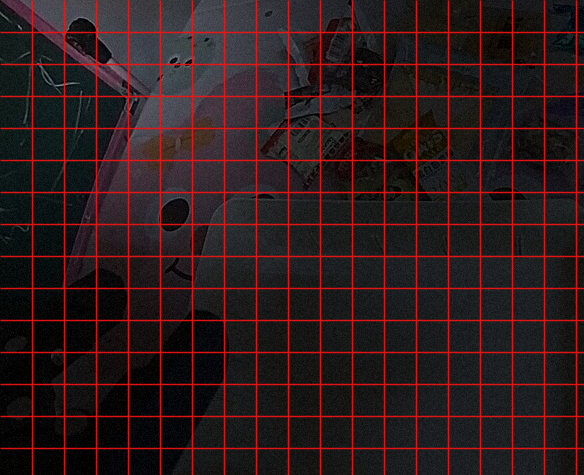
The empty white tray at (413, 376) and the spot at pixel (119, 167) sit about 46.4 centimeters from each other.
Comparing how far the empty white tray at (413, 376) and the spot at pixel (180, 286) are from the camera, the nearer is the empty white tray at (413, 376).
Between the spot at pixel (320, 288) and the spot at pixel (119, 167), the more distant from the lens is the spot at pixel (119, 167).
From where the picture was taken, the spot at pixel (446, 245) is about 40.2 centimeters away.
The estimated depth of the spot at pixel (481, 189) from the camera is 40.4 centimeters.
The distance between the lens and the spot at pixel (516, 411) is 34.5 centimeters.
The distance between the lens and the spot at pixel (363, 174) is 45.6 centimeters.
